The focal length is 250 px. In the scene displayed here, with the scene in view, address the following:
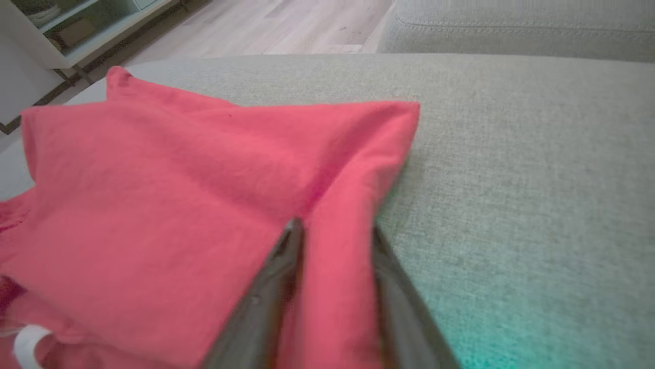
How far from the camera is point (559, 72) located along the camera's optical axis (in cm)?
14.6

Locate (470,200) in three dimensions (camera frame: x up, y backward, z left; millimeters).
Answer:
(2, -103, -59)

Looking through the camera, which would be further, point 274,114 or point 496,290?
point 274,114

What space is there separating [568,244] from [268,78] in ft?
0.773

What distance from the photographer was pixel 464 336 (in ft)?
0.254

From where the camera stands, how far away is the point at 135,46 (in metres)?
1.746

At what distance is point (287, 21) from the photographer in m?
1.303

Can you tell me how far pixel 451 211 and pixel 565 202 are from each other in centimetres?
4.2

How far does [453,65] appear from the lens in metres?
0.171

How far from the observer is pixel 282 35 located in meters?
1.208

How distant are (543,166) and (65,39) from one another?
7.233ft

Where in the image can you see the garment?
(154,205)

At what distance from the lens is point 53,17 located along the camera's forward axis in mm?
1245

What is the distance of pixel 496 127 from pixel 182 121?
16.3 cm

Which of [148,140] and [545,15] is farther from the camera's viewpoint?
[545,15]

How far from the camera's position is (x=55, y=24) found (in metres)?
1.262

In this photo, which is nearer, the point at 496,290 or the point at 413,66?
the point at 496,290

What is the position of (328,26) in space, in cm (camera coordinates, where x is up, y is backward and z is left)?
(82.2, -114.9, -0.5)
